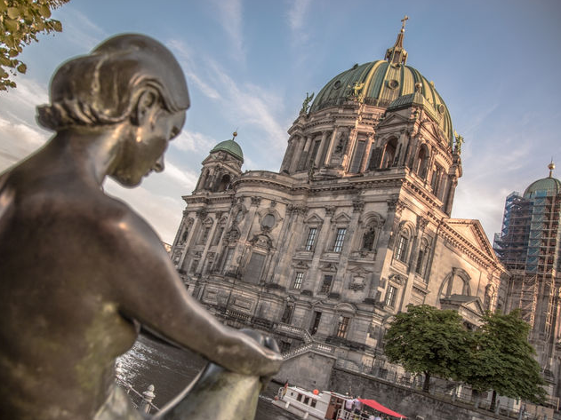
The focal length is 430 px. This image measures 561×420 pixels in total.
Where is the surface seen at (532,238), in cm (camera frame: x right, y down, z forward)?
(3289, 370, 5553)

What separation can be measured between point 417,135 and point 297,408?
25.4 meters

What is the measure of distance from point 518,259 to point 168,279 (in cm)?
6562

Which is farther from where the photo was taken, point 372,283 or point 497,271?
point 497,271

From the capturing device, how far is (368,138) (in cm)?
4617

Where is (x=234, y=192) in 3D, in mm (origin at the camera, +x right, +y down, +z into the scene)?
(-5458, -2100, 50307)

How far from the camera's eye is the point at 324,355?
29.0 m

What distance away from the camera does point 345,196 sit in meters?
38.5

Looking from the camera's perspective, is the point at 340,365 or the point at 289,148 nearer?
the point at 340,365

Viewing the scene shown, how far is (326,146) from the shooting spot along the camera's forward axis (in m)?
47.6

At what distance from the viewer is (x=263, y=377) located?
1.55 meters

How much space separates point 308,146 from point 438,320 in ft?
87.8

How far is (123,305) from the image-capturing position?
1.23 meters

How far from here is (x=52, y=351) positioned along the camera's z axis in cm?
117

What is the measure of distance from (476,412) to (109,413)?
24980 millimetres

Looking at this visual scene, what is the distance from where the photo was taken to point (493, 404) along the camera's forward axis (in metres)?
23.7

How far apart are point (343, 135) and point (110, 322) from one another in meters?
47.1

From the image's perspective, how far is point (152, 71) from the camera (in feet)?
4.66

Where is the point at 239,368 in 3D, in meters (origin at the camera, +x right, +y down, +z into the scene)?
(-0.14, 0.55, 1.46)

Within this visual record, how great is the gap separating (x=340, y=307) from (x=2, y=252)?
108 ft

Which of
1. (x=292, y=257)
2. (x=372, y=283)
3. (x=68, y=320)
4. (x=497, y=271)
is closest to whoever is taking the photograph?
(x=68, y=320)

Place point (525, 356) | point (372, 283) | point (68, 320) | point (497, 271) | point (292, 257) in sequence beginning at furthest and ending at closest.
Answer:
1. point (497, 271)
2. point (292, 257)
3. point (372, 283)
4. point (525, 356)
5. point (68, 320)

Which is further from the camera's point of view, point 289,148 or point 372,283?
point 289,148
